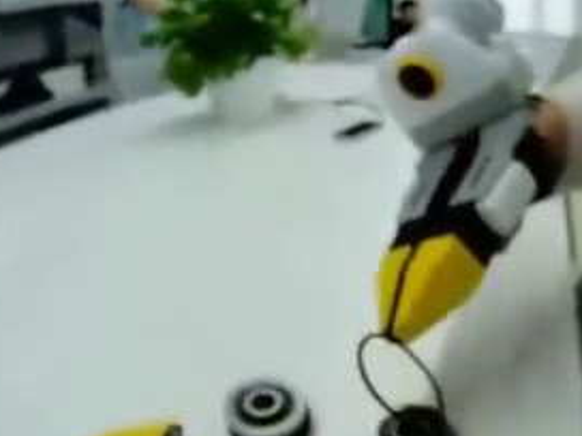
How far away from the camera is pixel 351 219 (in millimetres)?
452

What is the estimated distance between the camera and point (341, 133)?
75.4cm

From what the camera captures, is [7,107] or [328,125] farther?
[7,107]

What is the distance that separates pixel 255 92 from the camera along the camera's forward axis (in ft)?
2.952

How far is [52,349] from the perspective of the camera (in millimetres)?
290

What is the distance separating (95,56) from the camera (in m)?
2.636

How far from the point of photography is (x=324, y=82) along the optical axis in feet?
4.469

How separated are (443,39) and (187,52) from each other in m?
0.715

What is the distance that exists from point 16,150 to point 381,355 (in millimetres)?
1007

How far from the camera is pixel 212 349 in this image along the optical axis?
28.6 centimetres

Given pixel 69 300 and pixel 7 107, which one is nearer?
pixel 69 300

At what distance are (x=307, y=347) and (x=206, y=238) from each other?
0.625 feet

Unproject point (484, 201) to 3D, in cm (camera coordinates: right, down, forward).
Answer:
(8.5, -0.7, 18.7)

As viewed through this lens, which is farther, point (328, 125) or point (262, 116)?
point (262, 116)

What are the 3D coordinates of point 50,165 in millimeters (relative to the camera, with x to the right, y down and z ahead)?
(-452, -93, 756)

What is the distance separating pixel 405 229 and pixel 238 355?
0.133 metres

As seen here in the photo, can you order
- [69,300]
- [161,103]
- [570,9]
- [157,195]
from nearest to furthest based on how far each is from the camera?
1. [69,300]
2. [157,195]
3. [161,103]
4. [570,9]

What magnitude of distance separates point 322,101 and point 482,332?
88.1 centimetres

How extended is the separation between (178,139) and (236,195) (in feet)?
1.124

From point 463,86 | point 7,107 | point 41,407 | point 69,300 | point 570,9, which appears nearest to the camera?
point 463,86

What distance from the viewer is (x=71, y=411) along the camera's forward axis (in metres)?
0.236

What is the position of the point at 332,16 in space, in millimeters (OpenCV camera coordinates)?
(367, -2121, 4437)

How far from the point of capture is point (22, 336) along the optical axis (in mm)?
304
